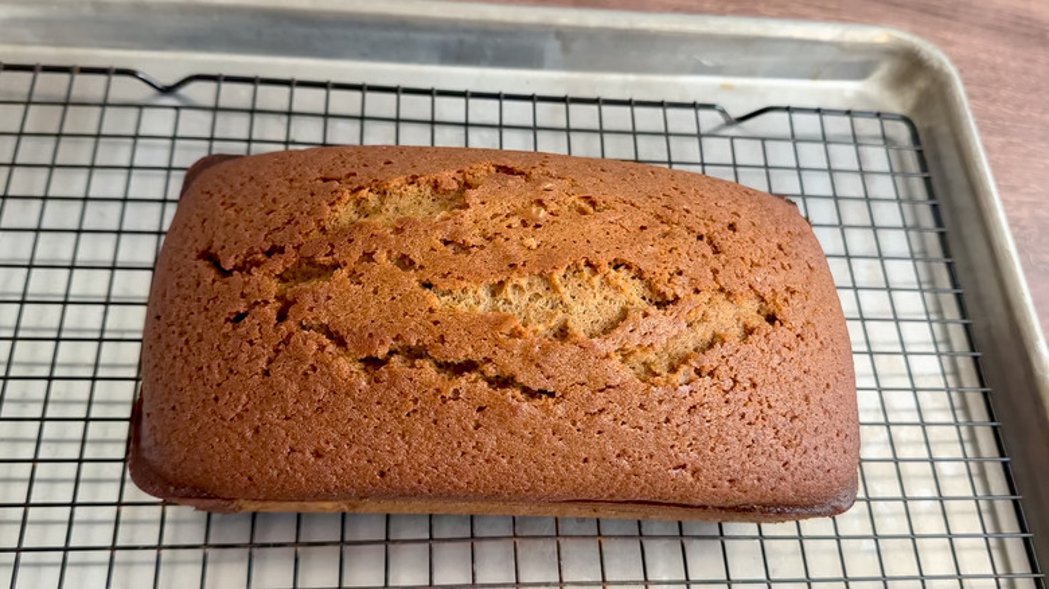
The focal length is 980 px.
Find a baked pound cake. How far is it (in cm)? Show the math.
Position in the image: (490, 340)
Opposite edges: (145, 324), (850, 362)
Size in pixels = √((850 - 145)² + (362 - 324)²) = 706 px
Real size ≈ 22.0 cm
Distance from the camera = focal length × real size / size in pixels = 980 × 22.0 / 706 = 30.5 cm
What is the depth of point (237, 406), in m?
0.296
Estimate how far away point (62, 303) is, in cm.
35.0
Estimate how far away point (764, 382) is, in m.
0.308
